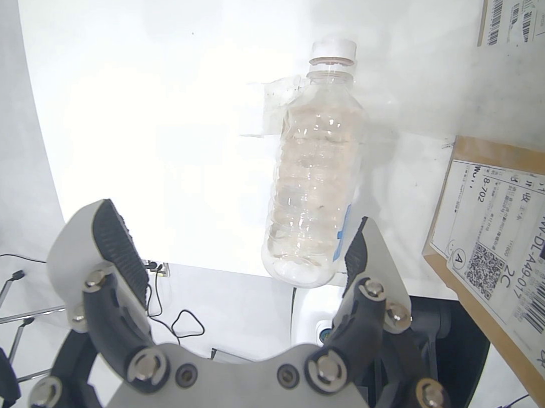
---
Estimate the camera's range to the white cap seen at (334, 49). It's roughly 14.6 cm from the lens.
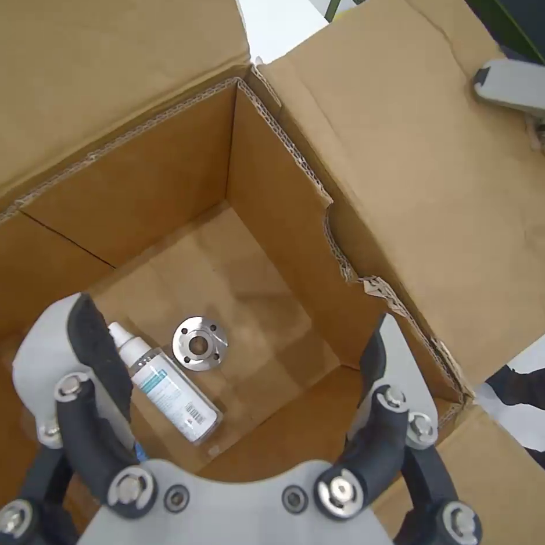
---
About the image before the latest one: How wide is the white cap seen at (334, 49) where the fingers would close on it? 1.9 cm wide.
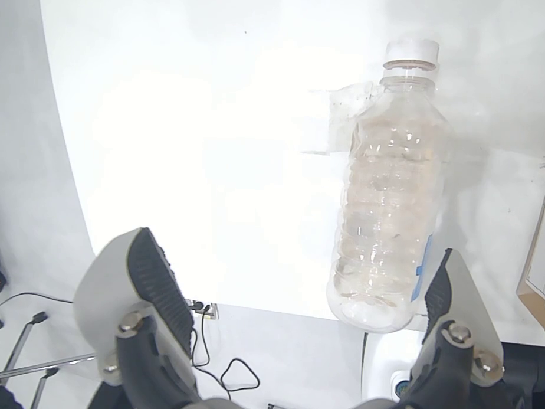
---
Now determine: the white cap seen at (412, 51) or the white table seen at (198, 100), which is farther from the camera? That would be the white table.
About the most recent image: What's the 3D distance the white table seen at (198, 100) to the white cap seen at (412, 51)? That's roughly 16.8 cm.
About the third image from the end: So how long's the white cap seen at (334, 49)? close to 2.8 cm
